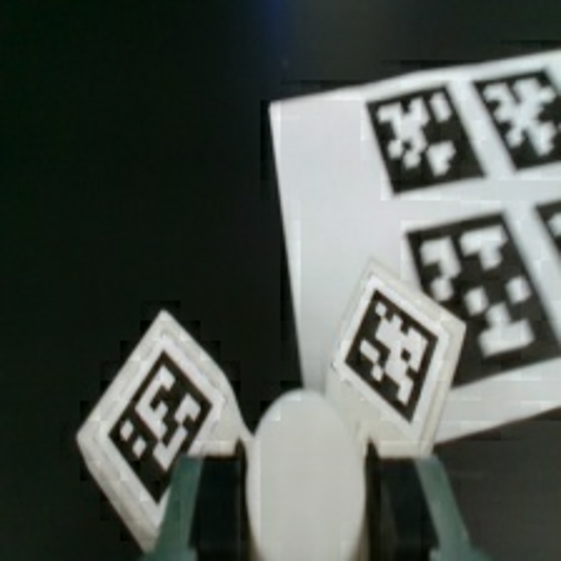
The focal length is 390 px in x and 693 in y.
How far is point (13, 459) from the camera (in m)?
0.135
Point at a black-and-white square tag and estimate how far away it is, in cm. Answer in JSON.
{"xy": [424, 141], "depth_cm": 20.1}
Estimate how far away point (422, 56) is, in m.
0.235
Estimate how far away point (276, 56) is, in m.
0.242
